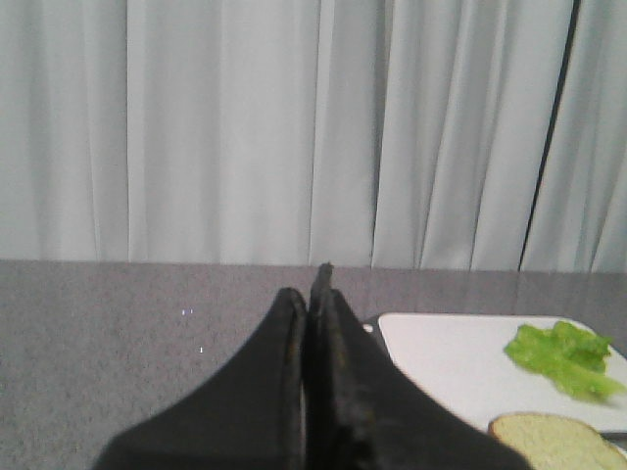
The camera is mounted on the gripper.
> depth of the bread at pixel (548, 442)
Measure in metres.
It's 0.413m away.
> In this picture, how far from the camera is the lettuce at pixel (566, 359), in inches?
About 22.8in from the camera.
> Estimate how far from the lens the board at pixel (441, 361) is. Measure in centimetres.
The camera is 59.4cm from the board at pixel (441, 361).
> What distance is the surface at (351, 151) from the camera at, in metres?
About 0.802m.
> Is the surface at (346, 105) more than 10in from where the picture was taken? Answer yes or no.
yes
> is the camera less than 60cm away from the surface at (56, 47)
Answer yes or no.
no
